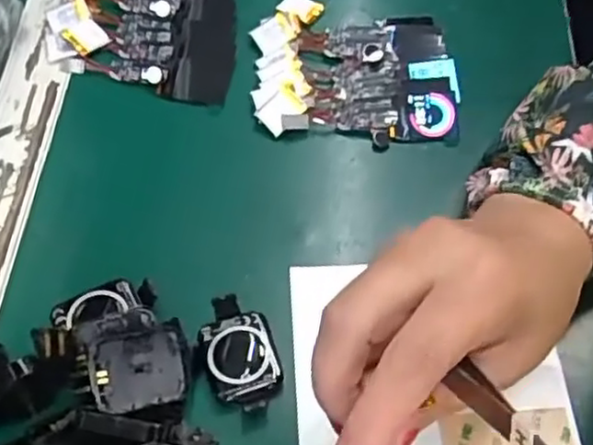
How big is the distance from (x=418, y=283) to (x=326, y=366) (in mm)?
41

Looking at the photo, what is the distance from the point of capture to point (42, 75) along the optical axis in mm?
417

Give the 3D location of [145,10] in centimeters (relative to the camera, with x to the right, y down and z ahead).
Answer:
(-9.1, -12.8, 43.5)

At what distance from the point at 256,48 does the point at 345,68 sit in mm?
55

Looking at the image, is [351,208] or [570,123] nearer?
[570,123]

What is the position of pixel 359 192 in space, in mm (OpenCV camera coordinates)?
(34, -16, 368)

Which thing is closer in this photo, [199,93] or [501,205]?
[501,205]

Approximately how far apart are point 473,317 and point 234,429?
14.1cm

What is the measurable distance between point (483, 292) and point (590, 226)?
9.0 cm

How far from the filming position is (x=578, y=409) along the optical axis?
314 mm

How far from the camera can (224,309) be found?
32.9 centimetres

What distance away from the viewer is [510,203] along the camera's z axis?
0.914ft

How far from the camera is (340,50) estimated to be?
1.367 ft

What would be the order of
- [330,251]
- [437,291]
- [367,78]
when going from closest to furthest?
[437,291], [330,251], [367,78]

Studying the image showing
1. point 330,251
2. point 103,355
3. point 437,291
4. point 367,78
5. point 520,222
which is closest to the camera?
point 437,291

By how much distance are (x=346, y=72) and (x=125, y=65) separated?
128mm

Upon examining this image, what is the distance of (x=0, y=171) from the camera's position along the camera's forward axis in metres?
0.382

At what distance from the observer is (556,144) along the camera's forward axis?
0.294 meters

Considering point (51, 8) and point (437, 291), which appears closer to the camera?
point (437, 291)

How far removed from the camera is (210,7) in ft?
1.432

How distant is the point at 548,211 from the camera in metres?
0.278

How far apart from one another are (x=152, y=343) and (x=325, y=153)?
0.484ft

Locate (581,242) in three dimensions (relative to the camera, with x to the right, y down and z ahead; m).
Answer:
(0.117, 0.008, 0.273)
